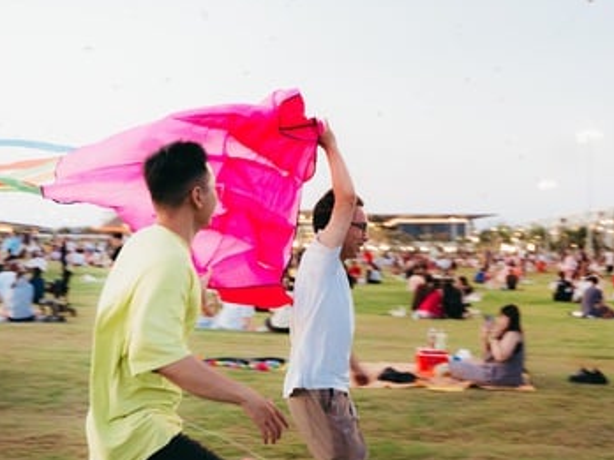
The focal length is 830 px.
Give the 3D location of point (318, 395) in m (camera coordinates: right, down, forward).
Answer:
(0.06, 0.80, 3.98)

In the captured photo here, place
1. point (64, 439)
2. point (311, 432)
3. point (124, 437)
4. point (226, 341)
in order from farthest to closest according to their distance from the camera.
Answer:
point (226, 341)
point (64, 439)
point (311, 432)
point (124, 437)

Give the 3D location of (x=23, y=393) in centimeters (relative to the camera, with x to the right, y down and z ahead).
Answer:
(-327, 190, 985)

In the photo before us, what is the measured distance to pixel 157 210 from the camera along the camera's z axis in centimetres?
297

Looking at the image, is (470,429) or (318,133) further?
(470,429)

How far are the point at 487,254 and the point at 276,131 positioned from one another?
4675cm

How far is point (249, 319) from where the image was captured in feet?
57.6

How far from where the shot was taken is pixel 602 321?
66.5 feet

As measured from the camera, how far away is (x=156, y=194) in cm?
297

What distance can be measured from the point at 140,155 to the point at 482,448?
4444 mm

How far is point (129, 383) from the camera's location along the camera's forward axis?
2816 millimetres

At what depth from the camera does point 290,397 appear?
4089 mm

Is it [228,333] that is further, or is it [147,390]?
[228,333]

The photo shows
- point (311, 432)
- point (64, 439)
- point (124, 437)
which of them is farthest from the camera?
point (64, 439)

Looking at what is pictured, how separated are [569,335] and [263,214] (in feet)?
46.8

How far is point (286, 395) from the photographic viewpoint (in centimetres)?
409

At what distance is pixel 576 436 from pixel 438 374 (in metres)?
3.62

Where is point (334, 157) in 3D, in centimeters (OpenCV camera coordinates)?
(14, -37, 424)

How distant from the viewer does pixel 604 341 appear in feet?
53.9

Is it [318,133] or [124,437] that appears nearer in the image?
[124,437]

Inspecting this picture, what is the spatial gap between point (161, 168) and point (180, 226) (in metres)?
0.22

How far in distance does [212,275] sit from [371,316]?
17.0m

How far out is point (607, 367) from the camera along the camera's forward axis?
12743mm
